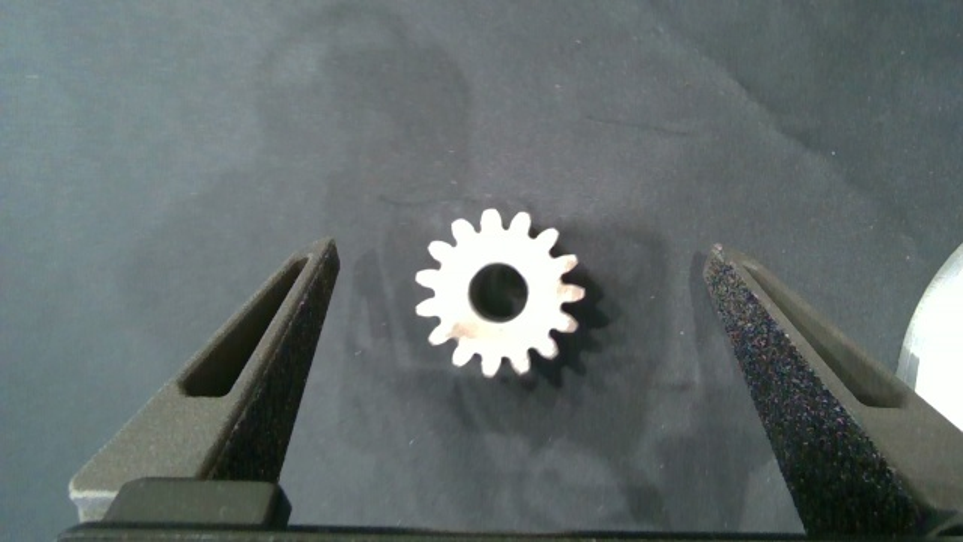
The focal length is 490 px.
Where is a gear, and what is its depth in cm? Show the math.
Position in the image: (492, 337)
Edge pixels: (499, 216), (499, 365)
Size in pixels = 365 - 216 = 149 px
Physical size ≈ 3.7 cm
Distance = focal length * physical size / size in pixels = 490 * 3.7 / 149 = 12.2 cm
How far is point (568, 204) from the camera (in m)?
0.145
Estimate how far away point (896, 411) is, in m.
0.075
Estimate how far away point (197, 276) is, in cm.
15.6
